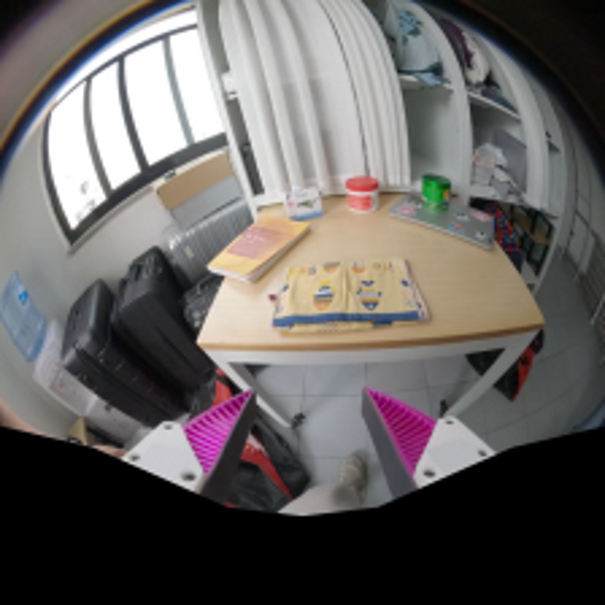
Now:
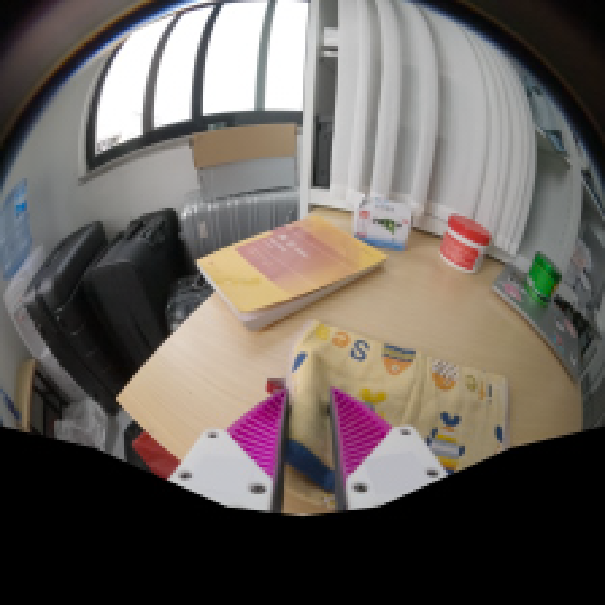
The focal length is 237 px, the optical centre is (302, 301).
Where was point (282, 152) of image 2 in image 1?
[224, 175]
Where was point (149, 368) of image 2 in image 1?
[209, 320]
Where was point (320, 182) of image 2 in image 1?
[258, 190]
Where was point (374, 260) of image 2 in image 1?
[301, 228]
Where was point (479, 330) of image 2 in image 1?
[377, 241]
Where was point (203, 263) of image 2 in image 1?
[212, 264]
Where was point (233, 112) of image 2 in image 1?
[172, 154]
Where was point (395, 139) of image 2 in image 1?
[295, 147]
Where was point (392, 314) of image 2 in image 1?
[319, 251]
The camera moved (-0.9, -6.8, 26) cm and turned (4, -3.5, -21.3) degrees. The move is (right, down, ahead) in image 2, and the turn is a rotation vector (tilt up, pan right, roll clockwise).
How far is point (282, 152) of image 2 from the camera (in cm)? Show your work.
In image 1: (224, 175)
Lens distortion: too large to triangulate
Depth ≈ 65.4 cm
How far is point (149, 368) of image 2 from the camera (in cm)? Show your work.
In image 1: (209, 320)
Lens distortion: too large to triangulate
Depth ≈ 20.2 cm
